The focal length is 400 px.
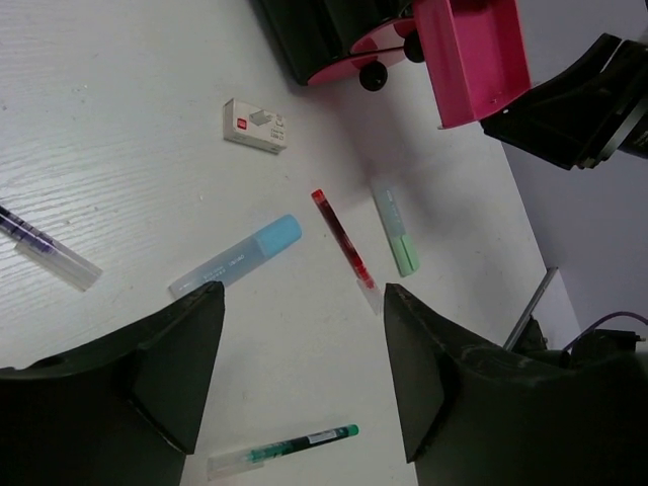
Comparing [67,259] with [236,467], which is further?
[236,467]

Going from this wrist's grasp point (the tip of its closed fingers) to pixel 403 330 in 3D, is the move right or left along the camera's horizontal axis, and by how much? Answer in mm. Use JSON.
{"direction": "right", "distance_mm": 30}

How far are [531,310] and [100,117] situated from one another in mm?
673

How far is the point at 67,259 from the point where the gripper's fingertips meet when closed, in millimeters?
168

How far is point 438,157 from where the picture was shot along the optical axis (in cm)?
55.6

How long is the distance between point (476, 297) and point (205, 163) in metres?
0.42

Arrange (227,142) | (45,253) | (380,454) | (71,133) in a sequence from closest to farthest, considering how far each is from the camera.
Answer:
(45,253)
(71,133)
(227,142)
(380,454)

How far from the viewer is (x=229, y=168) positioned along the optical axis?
0.32m

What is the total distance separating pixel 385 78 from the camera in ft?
1.39

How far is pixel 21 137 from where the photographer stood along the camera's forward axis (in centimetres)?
23.2

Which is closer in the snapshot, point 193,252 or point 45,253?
point 45,253

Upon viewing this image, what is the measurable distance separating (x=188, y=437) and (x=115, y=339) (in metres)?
0.04

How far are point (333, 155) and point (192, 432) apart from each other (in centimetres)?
33.4

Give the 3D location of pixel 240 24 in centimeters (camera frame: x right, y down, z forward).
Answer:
(-6.9, -20.2, 35.9)

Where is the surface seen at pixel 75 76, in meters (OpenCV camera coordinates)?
(-0.158, -0.112, 0.258)

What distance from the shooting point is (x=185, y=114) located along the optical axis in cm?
30.6

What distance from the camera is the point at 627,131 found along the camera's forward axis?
1.033 ft

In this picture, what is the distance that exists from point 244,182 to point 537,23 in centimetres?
62.2

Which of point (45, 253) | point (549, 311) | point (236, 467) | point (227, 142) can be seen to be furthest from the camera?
point (549, 311)

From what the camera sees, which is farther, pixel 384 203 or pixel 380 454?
pixel 384 203

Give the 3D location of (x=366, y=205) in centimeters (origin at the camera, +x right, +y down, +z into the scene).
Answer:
(5.4, -4.5, 43.1)

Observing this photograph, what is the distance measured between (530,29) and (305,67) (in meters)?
0.52

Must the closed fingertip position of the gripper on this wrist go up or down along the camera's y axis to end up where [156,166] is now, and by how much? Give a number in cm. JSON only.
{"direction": "up", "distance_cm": 7.4}

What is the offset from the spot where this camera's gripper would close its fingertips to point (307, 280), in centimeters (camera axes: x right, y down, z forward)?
(-0.3, 1.4, 20.8)

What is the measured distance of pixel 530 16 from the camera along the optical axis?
655 mm

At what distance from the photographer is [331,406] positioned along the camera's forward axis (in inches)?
13.78

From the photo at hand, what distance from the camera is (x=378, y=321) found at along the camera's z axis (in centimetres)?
41.0
